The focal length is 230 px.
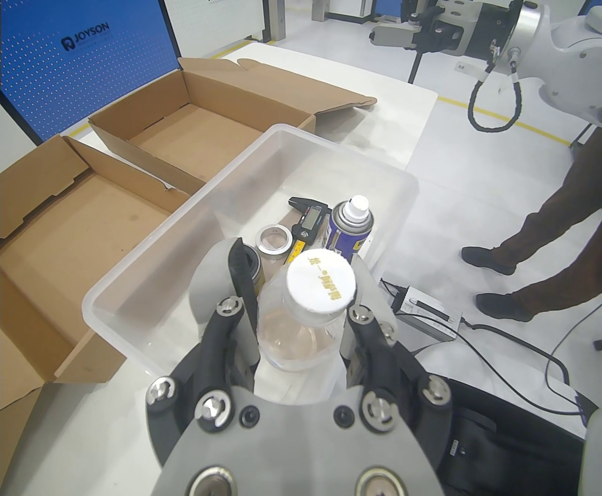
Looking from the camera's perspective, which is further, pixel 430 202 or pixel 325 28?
pixel 325 28

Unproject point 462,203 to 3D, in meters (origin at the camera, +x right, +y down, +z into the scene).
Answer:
(1.005, -0.327, 1.325)

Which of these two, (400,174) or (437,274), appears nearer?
(400,174)

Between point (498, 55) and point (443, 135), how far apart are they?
6.159ft

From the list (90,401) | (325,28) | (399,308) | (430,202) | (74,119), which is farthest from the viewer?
(325,28)

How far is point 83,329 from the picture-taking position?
0.811 feet

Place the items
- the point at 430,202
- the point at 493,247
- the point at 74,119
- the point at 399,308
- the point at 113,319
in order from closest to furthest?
the point at 113,319 < the point at 399,308 < the point at 493,247 < the point at 430,202 < the point at 74,119

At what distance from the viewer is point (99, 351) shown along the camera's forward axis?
7.79 inches

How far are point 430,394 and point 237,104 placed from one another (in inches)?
20.44

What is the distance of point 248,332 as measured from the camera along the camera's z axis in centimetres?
9.2

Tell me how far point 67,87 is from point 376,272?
8.581 feet

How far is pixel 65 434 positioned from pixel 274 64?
2.794ft

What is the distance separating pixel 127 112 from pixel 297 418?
21.84 inches

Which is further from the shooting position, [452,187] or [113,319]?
[452,187]

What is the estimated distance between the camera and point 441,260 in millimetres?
1123

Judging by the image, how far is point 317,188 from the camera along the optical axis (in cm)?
34.3

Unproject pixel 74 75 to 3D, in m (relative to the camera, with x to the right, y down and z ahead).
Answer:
(-1.697, -1.389, 1.531)

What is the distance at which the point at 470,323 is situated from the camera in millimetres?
957

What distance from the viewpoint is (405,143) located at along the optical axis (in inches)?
17.55

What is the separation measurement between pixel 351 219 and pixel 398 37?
22.9 cm

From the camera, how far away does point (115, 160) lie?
0.302 meters

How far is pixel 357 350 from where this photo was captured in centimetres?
8.2

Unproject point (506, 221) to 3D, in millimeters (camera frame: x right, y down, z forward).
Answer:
(1240, -214, 1265)
